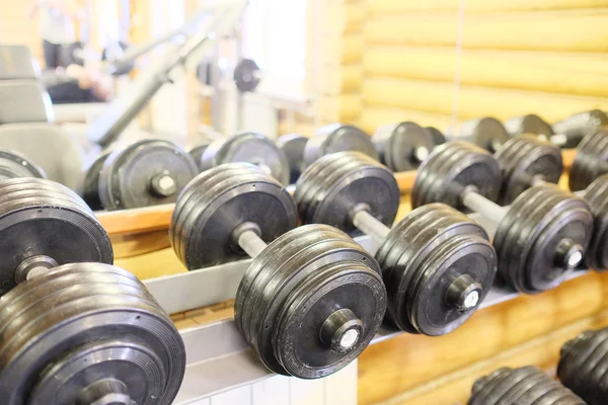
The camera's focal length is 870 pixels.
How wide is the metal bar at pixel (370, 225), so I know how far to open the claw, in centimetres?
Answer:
About 3.3 cm.
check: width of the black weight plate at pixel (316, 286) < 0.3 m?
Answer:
Yes.
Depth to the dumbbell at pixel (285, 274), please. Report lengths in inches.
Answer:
About 49.7 in.
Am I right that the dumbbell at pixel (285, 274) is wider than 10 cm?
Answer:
Yes.
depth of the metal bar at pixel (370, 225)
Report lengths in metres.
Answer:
About 1.594 m.
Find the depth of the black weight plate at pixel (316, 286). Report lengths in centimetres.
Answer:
About 125.1 cm.
